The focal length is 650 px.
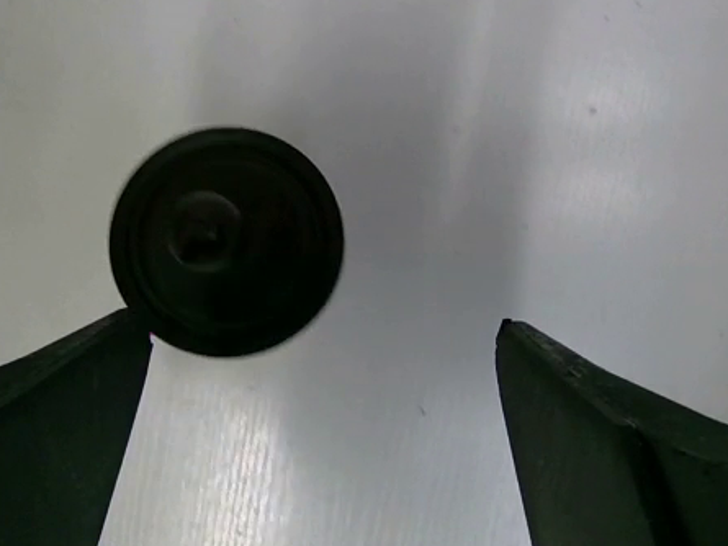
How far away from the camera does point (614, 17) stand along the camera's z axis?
28.9 centimetres

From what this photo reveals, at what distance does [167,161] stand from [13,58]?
154 millimetres

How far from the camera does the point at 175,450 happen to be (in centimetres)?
27.1

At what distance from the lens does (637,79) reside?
290 millimetres

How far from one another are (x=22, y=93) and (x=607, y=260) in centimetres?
26.4

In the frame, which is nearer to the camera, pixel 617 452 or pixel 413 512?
pixel 617 452

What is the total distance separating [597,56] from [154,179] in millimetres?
215

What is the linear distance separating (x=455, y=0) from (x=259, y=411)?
19.9cm

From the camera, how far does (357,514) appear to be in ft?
0.913

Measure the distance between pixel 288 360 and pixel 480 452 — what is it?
0.093m

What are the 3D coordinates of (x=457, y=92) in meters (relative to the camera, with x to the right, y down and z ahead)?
(0.041, -0.080, 0.282)

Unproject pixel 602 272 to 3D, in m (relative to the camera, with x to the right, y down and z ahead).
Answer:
(0.106, 0.000, 0.288)

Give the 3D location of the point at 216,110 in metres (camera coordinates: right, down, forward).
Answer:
(-0.063, -0.070, 0.273)

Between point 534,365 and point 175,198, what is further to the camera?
point 175,198

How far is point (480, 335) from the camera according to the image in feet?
0.929

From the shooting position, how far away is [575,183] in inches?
11.30

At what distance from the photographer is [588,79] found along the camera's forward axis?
0.943 ft

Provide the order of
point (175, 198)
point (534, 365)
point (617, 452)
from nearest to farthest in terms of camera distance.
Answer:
point (617, 452) < point (534, 365) < point (175, 198)

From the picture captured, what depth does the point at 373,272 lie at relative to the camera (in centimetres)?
27.9

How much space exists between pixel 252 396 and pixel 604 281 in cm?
16.2

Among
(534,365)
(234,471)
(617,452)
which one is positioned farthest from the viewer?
(234,471)

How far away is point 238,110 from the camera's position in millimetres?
274

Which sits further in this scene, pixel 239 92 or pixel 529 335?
pixel 239 92
